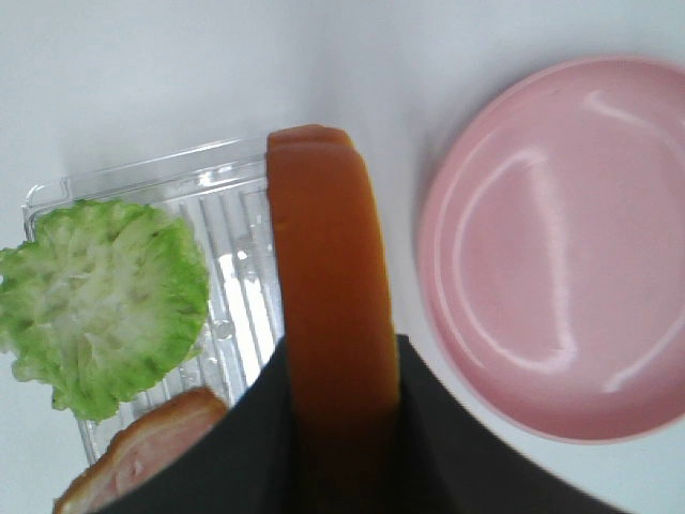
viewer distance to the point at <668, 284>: 32 centimetres.
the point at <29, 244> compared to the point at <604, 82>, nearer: The point at <29, 244>.
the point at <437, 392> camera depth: 9 centimetres.
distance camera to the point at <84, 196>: 29 centimetres.
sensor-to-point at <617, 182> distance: 31 centimetres.
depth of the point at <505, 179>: 30 centimetres.
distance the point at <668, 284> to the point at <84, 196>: 34 centimetres.
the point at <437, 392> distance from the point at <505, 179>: 23 centimetres.
